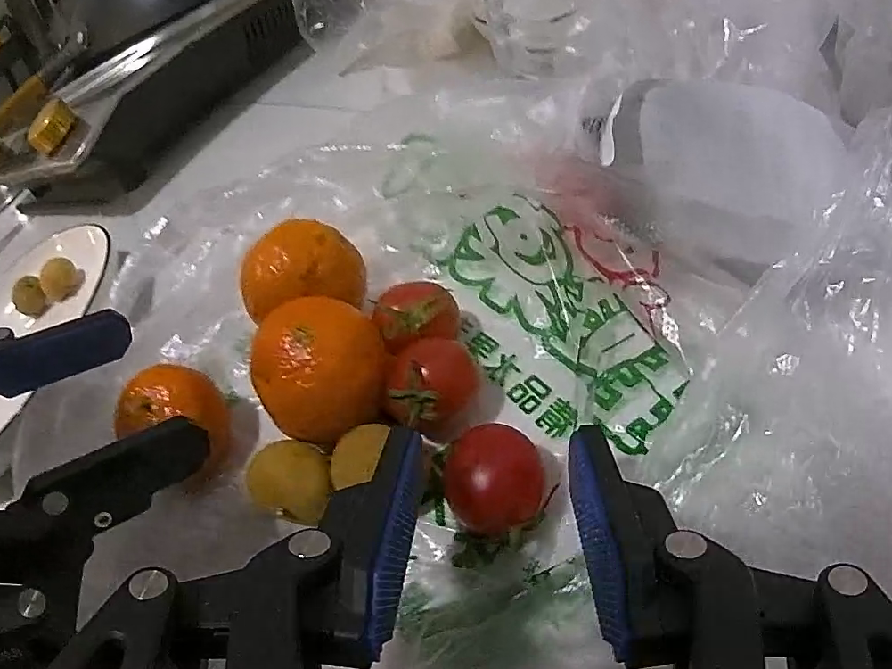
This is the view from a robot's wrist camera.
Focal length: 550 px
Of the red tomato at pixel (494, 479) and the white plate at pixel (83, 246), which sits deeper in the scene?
the white plate
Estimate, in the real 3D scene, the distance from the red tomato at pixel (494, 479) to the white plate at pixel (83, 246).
29.5 cm
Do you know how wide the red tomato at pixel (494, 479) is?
2.5 cm
